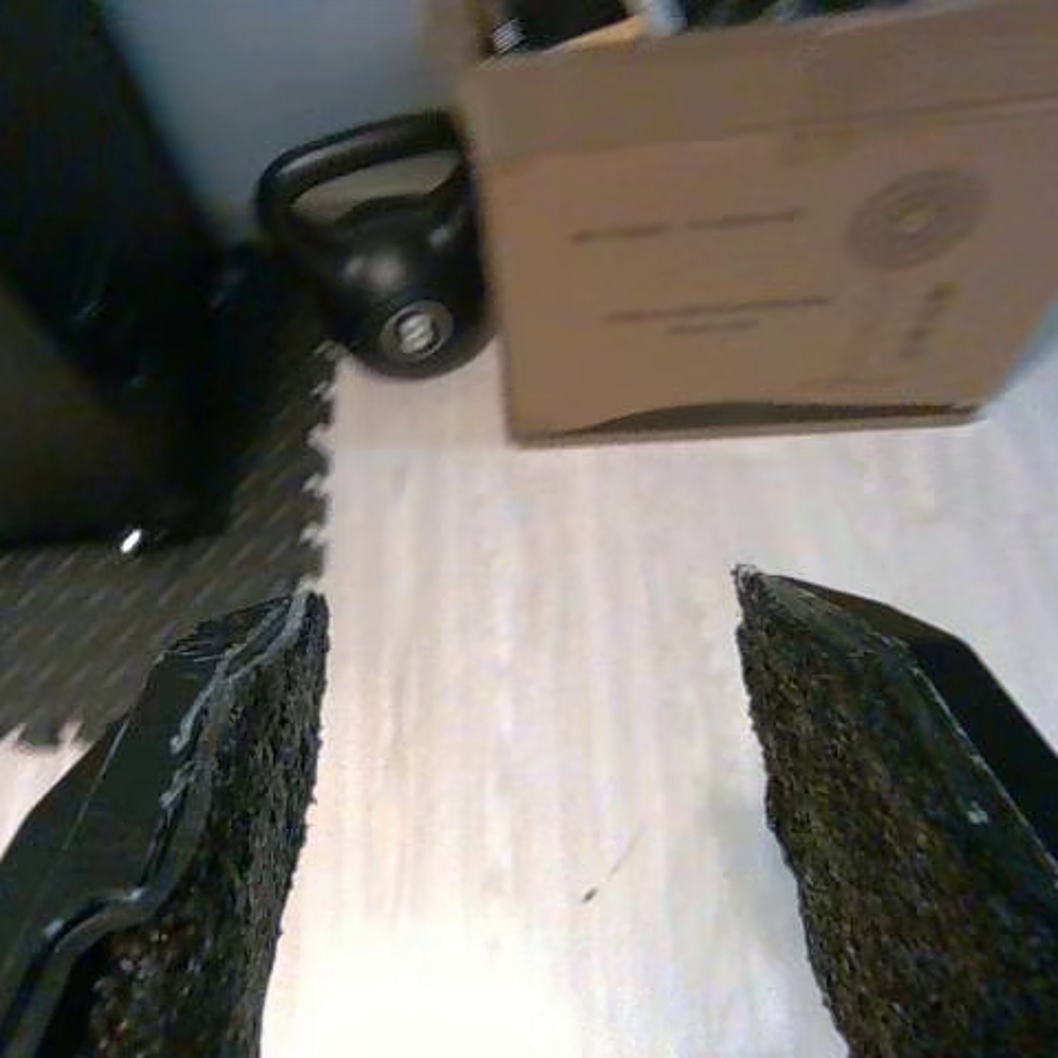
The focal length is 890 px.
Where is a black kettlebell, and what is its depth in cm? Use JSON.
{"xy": [400, 274], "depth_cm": 83.5}
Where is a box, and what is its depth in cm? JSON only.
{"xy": [750, 221], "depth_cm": 60.4}
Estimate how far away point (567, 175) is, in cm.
57.3
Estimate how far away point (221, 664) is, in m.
0.084
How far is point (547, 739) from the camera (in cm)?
72.2
